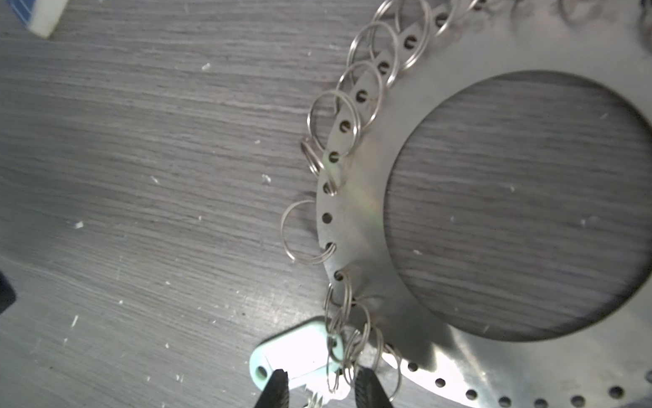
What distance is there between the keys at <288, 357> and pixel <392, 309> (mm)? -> 52 mm
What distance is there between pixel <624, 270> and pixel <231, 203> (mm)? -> 149 mm
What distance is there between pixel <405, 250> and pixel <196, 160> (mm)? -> 101 mm
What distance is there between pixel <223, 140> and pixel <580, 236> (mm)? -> 142 mm
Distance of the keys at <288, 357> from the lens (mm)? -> 124 mm
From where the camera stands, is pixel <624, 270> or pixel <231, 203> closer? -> pixel <624, 270>
